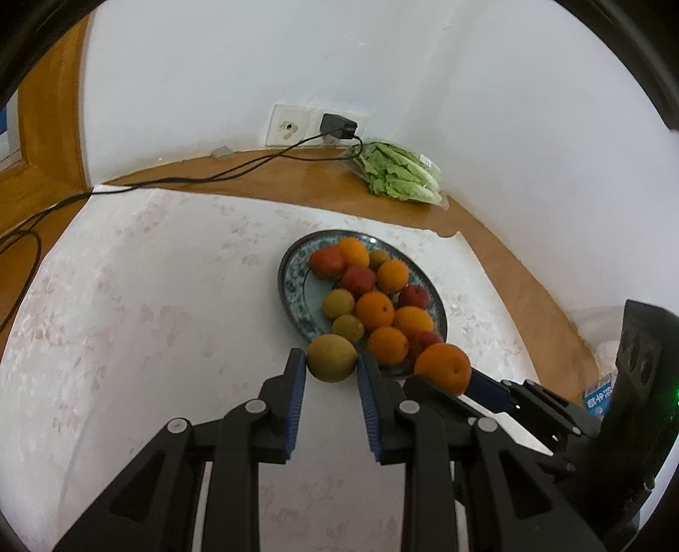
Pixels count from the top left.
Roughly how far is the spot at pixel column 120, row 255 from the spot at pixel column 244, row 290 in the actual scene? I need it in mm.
Straight line: 137 millimeters.
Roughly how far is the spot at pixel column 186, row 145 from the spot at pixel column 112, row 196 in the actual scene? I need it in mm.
Straight line: 153 millimeters.
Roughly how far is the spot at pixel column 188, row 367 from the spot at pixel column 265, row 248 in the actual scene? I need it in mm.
Straight line: 144 millimeters.
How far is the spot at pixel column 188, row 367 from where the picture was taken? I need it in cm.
Roughly 16.1 centimeters.
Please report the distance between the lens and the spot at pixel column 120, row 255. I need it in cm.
Estimated at 19.4 centimeters.
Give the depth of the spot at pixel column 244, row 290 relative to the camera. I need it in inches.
Somewhere near 8.7 inches.
